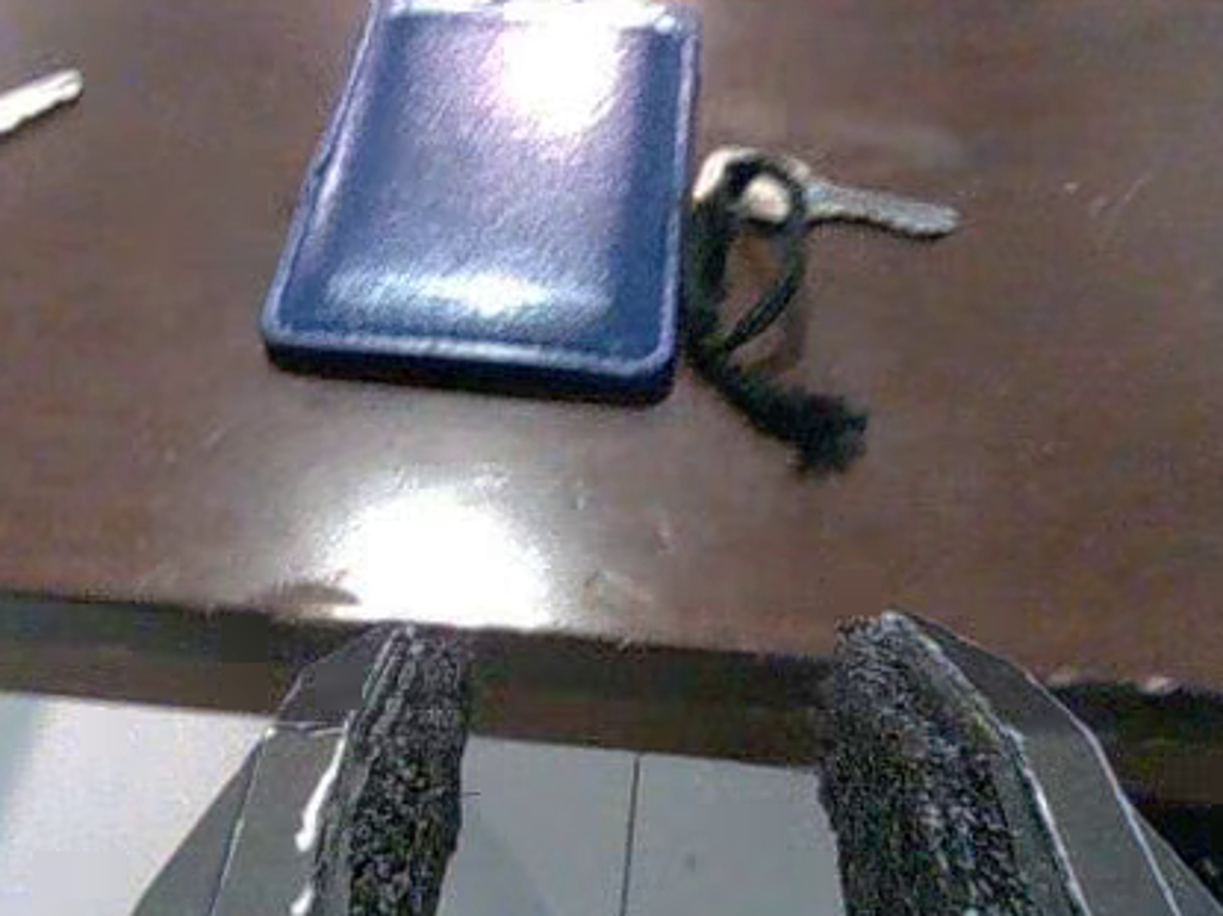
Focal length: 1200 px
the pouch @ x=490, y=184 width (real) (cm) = 6.9
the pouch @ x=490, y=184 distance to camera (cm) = 21.8
